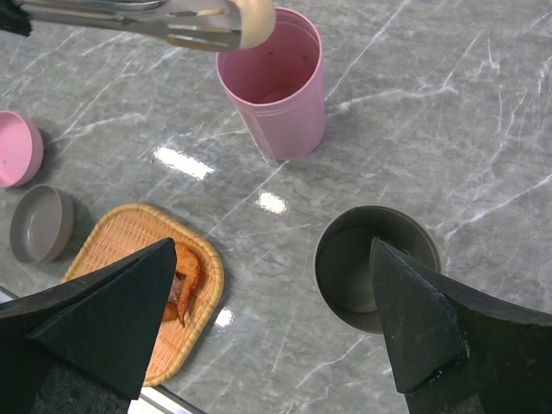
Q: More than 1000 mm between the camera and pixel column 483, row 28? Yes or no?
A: no
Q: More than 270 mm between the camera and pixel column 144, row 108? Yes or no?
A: yes
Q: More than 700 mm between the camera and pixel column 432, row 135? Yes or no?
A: no
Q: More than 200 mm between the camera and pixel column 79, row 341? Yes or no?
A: no
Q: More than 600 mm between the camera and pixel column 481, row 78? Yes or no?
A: no
